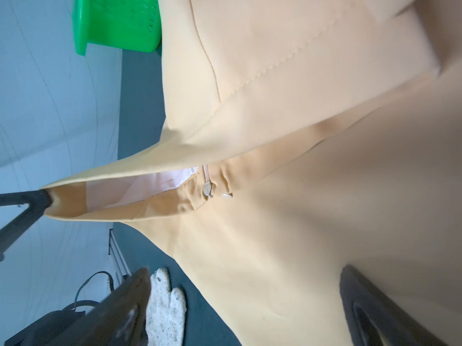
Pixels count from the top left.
(1) Which of the image's two halves, left or right, should you print if you want the part of the cloth at [394, 199] in the print?
Solution: Right
(2) Imagine wiping the image blank with a sideways stroke beginning at the right border. Does the green basket at [115, 23] vanish ahead of the centre point?
Solution: No
(3) To move the green basket at [115, 23] away from the middle of the image, do I slide it left or right?
Solution: Left
(4) Moving sideways at a steady speed, the cloth at [394, 199] would exit the picture slowest by heading which way, right or left?
Solution: Left
